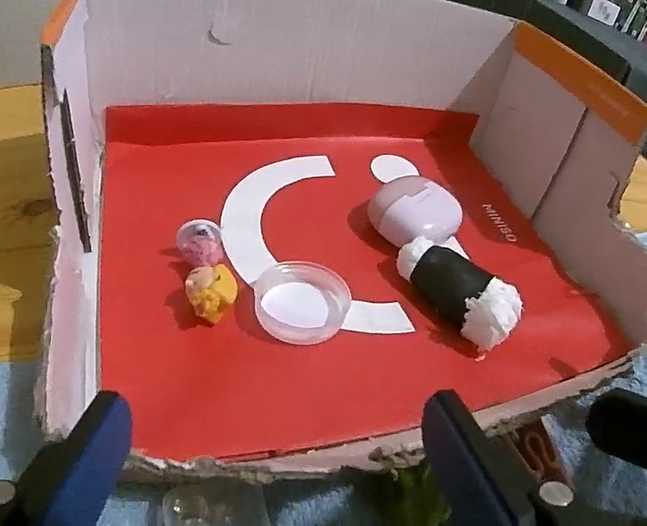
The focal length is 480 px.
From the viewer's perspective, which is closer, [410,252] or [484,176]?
[410,252]

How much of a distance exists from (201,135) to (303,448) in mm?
197

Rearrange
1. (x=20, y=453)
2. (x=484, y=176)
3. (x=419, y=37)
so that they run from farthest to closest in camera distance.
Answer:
(x=484, y=176)
(x=419, y=37)
(x=20, y=453)

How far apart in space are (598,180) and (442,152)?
0.118 m

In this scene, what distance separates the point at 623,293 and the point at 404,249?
0.433 ft

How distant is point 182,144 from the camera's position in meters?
0.277

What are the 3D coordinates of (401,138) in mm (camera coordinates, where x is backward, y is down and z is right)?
(-328, -87, 56)

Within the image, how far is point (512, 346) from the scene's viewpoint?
215mm

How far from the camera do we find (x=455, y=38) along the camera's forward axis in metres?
0.284

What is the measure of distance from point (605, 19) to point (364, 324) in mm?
1363

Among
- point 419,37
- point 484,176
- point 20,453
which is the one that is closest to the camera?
point 20,453

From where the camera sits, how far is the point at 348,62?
28.0 cm

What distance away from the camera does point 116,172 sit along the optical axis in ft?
0.821

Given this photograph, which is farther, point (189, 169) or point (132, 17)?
point (189, 169)

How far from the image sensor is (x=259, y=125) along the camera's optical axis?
0.288 m

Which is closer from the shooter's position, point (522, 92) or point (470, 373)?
point (470, 373)

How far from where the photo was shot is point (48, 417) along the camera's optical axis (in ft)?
0.354

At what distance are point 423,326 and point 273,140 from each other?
0.155 m

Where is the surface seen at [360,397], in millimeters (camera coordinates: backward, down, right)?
(-183, 53, 15)

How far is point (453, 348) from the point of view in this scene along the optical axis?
0.210 metres

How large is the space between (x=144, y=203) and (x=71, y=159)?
0.206ft

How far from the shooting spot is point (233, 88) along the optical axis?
0.268m

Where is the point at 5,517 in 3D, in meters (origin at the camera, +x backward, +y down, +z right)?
(-0.059, 0.043, -0.052)
